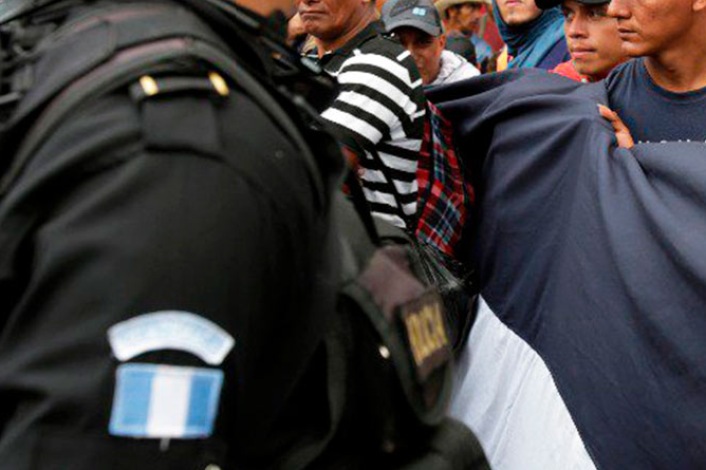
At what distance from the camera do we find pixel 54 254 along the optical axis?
1.19 meters

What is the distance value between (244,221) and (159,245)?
0.09 meters

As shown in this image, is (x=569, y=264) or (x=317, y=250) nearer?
(x=317, y=250)

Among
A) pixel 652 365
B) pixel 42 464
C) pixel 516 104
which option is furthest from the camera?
pixel 516 104

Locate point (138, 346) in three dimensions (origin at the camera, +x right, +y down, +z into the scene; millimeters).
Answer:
(-193, 101, 1171)

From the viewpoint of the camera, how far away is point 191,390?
120 centimetres

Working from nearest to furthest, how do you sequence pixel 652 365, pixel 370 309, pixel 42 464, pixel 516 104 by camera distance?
pixel 42 464, pixel 370 309, pixel 652 365, pixel 516 104

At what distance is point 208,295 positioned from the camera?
1.19 metres

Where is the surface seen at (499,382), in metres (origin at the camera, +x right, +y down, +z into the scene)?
(0.34, 0.34, 2.95)

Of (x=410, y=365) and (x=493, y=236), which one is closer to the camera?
(x=410, y=365)

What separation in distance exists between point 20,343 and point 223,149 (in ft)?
0.86

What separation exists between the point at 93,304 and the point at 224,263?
123 millimetres

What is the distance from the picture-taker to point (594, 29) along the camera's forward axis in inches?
172

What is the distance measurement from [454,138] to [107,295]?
82.4 inches

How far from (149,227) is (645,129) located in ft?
9.17

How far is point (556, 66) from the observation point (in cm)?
554

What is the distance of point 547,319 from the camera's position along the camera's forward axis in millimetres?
2788

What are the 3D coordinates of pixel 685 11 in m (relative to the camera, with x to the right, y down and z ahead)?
(1.01, -0.68, 3.83)

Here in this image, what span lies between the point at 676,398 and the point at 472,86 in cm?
110

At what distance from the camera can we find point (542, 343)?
2.80m

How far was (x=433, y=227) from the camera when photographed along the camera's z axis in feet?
10.0

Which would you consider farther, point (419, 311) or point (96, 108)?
point (419, 311)

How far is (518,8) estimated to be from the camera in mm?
5755
